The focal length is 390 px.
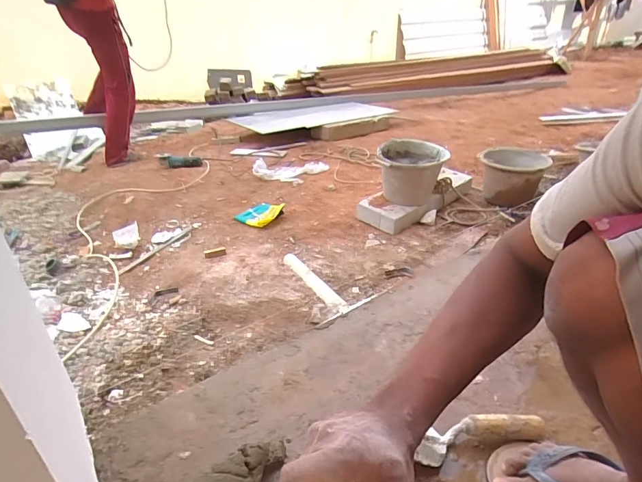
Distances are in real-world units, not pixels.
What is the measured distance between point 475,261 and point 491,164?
2.623 feet

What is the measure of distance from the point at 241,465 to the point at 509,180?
1.587m

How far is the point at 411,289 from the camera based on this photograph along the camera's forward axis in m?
0.946

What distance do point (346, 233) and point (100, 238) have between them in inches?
43.98

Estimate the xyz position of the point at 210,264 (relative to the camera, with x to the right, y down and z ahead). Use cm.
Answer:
(-40.3, 8.7, 143.0)

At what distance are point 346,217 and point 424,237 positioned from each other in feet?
1.140

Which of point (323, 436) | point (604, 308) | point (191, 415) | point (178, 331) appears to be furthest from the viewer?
point (178, 331)

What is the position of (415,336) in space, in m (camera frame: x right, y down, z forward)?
(0.193, 0.195, 0.802)

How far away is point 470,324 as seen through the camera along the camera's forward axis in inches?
15.11

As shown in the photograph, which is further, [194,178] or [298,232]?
[194,178]

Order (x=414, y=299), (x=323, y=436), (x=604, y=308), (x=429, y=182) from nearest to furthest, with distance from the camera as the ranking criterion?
(x=604, y=308), (x=323, y=436), (x=414, y=299), (x=429, y=182)

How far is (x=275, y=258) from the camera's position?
1.406 meters

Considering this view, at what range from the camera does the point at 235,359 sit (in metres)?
1.004

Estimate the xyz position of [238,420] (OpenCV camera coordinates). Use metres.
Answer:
(-0.133, 0.292, 0.636)

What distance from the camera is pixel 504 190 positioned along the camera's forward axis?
5.593 feet

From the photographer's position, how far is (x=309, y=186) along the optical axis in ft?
6.654

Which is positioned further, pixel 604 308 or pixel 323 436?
pixel 323 436

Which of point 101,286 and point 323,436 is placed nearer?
point 323,436

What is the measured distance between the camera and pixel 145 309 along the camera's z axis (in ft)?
4.176

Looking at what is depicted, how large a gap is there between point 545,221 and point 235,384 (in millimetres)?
570

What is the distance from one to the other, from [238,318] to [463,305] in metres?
0.881

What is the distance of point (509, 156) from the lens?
1812mm

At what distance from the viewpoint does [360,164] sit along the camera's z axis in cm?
232.1
